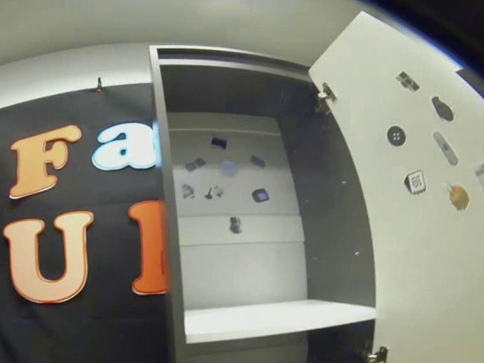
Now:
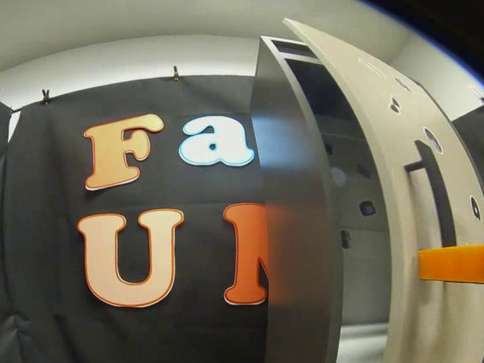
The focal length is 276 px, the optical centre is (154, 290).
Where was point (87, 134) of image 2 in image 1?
[14, 147]
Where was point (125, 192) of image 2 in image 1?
[44, 198]
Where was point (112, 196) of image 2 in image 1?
[33, 203]
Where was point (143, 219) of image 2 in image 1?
[58, 221]
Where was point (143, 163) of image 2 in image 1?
[61, 171]
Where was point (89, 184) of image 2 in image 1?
[13, 193]
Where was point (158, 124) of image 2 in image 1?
[76, 134]
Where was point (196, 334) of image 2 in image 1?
[109, 323]
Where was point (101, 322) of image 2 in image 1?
[27, 319]
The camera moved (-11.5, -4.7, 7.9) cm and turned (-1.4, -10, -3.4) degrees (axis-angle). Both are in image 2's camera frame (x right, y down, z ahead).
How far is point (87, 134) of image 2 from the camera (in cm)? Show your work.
In image 1: (14, 147)
Lens distortion: too large to triangulate
Estimated depth ≈ 82.4 cm
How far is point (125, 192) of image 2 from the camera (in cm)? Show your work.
In image 1: (44, 198)
Lens distortion: too large to triangulate
Estimated depth ≈ 81.0 cm
